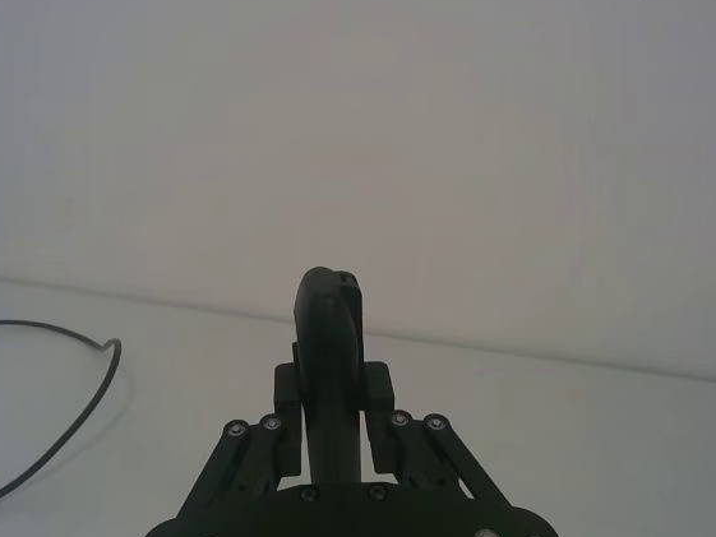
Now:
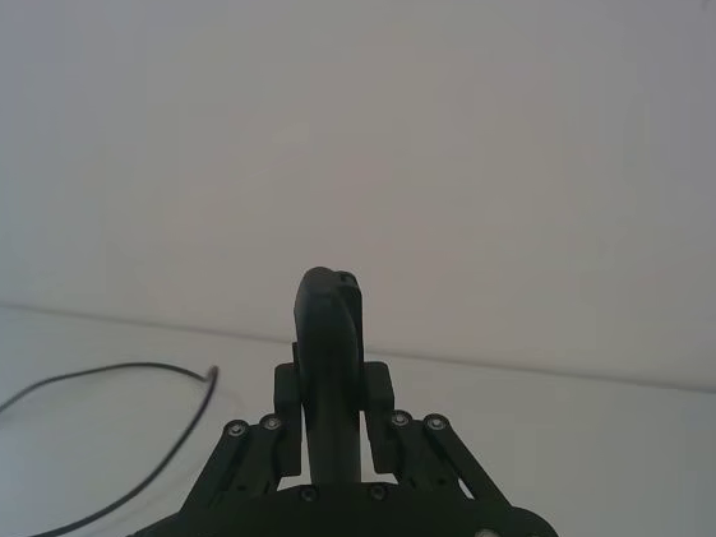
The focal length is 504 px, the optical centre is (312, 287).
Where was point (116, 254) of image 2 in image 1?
out of view
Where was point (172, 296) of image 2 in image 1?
[66, 252]
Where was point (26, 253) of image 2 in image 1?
out of view
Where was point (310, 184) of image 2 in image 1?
[245, 136]
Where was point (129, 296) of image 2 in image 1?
[10, 249]
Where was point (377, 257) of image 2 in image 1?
[309, 222]
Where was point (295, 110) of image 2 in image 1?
[238, 50]
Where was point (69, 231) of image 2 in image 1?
out of view
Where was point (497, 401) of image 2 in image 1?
[423, 375]
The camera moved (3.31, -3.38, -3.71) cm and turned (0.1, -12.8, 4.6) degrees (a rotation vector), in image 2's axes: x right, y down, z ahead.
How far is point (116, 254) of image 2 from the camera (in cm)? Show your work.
Same point in image 1: out of view, so can't triangulate
Estimated depth ≈ 67.7 cm
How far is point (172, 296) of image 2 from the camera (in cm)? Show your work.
Same point in image 1: (66, 252)
Lens distortion: small
With the camera's turn undone = (66, 252) rotated by (-0.1, 12.8, -4.6) degrees = (192, 270)
Shift in y = 270 − 296 = -26 px
Pixels from centre = 270 − 287 = -17 px
Depth = (focal length × move down − pixels from centre × move ahead) ÷ shift = (504 × (-3.38) − (-17) × (-3.71)) ÷ (-26) = (-1703.52 − 63.07) ÷ (-26) = -1766.59 ÷ (-26) = 67.9 cm
